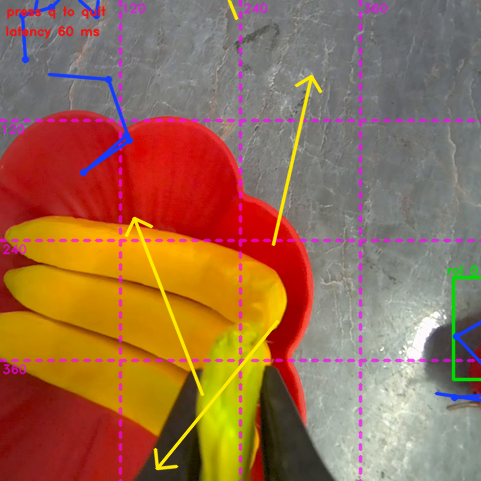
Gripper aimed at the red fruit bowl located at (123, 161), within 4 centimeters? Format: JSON {"value": false}
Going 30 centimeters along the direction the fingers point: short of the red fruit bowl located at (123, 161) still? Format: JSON {"value": false}
